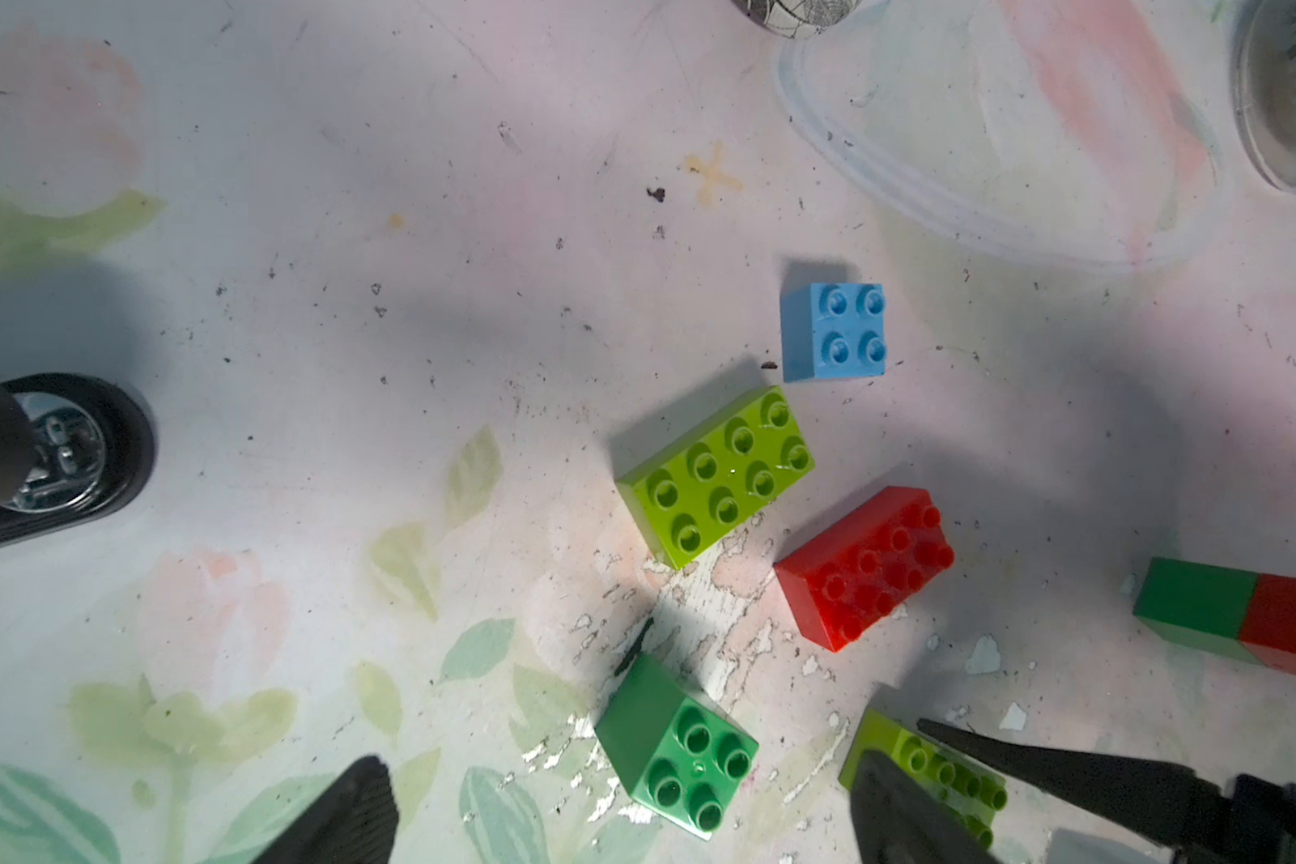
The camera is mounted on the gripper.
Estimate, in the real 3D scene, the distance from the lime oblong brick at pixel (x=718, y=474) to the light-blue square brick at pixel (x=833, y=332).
The distance is about 7 centimetres.

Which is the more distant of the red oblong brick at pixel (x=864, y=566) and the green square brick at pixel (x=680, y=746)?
Looks like the red oblong brick.

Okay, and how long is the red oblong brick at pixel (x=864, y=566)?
I'd say 7 centimetres.

